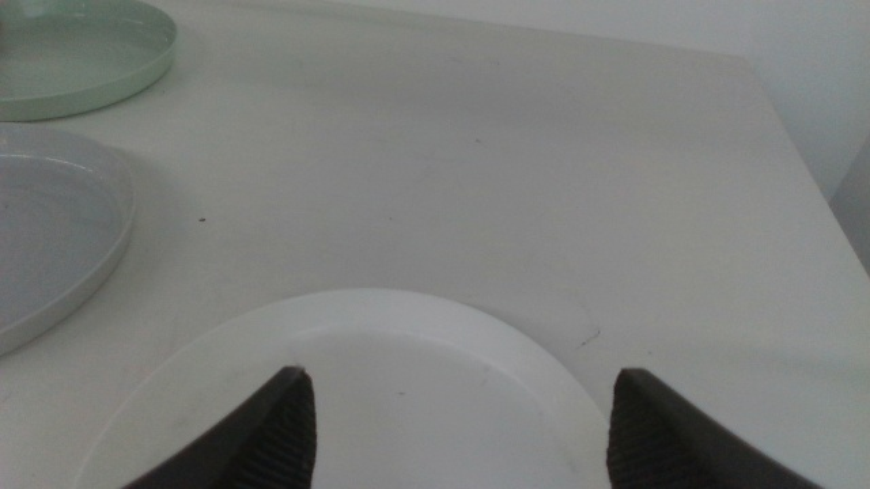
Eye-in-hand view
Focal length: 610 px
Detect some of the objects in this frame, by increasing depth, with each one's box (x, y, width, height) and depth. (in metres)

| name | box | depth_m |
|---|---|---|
| white plate | [76, 289, 533, 200] | 0.250 |
| white plate | [0, 124, 135, 231] | 0.332 |
| green plate | [0, 0, 177, 121] | 0.463 |

